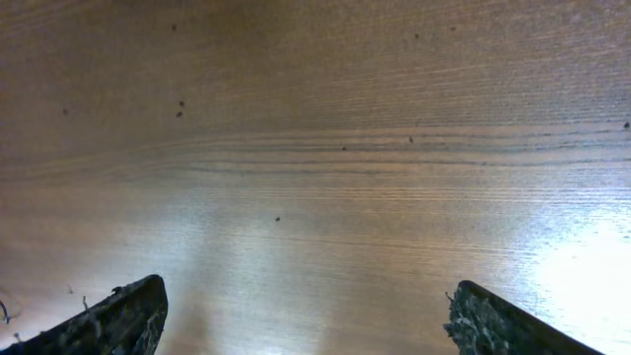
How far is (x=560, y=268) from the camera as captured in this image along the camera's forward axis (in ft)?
0.772

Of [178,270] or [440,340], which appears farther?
[178,270]

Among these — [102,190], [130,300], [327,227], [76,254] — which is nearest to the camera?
[130,300]

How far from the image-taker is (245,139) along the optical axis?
0.286m

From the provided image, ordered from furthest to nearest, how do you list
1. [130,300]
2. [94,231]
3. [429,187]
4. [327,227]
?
[94,231]
[327,227]
[429,187]
[130,300]

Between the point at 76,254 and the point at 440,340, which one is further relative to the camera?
the point at 76,254

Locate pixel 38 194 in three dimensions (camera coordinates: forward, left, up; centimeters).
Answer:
(42.8, 37.0, -2.4)

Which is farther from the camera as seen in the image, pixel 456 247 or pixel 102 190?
pixel 102 190

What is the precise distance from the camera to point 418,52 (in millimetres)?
215

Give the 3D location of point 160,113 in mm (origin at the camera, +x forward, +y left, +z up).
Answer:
(307, 147, 60)

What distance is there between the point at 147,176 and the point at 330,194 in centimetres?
20.7

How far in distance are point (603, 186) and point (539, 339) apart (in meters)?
0.208

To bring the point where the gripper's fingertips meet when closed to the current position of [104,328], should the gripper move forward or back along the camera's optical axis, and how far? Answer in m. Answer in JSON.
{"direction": "back", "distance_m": 0.028}

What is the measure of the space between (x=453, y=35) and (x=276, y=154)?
0.526 feet

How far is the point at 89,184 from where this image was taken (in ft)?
1.260

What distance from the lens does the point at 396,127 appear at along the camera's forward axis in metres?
0.238

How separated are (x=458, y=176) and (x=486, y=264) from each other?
3.12 inches

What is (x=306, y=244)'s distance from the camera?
306mm

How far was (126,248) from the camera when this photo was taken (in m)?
0.405

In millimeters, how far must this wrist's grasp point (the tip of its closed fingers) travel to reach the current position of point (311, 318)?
272

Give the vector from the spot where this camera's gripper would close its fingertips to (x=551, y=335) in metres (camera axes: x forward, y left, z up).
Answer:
(-0.033, -0.047, 0.004)

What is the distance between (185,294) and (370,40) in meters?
0.361

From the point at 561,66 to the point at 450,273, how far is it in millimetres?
170

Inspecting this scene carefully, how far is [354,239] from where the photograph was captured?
286 mm

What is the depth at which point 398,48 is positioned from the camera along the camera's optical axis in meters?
0.217

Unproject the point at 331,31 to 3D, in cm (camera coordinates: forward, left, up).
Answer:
(22.8, -1.4, 10.4)

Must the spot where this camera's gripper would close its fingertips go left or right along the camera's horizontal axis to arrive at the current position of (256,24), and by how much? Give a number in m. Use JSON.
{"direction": "left", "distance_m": 0.043}
